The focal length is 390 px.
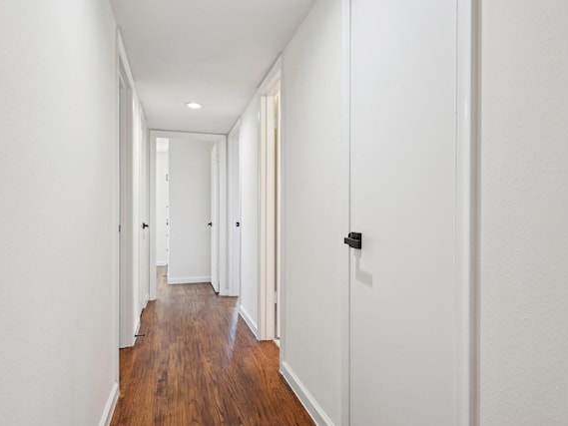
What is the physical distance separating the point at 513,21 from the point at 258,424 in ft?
6.78

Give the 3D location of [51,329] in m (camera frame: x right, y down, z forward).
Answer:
(-0.67, 0.33, 1.14)

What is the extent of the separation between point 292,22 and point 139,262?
2.80 m

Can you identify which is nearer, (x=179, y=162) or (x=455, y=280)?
(x=455, y=280)

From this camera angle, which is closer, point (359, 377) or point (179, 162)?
point (359, 377)

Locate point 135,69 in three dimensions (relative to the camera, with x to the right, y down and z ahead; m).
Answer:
(-1.15, -1.11, 3.07)

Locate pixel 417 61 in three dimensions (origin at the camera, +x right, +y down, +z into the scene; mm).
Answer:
(423, -479, 1231)

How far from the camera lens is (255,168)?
3659 millimetres

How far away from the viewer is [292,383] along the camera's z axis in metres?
2.48

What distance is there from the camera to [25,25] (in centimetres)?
93

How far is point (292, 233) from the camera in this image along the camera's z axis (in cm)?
251

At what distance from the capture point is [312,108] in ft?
7.03

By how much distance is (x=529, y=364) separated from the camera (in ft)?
2.72

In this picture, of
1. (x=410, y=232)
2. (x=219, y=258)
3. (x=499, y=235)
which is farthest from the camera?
(x=219, y=258)

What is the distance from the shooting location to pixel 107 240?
2.09m

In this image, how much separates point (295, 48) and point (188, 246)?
14.4 feet

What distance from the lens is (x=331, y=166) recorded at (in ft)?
6.24

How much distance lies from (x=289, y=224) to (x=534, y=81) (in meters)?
1.87

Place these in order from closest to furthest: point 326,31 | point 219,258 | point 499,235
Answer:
1. point 499,235
2. point 326,31
3. point 219,258

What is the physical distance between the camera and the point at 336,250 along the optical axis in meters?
1.85

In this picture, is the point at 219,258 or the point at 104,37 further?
the point at 219,258

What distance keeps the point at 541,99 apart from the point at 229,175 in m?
4.51

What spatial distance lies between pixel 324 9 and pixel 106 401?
230 centimetres
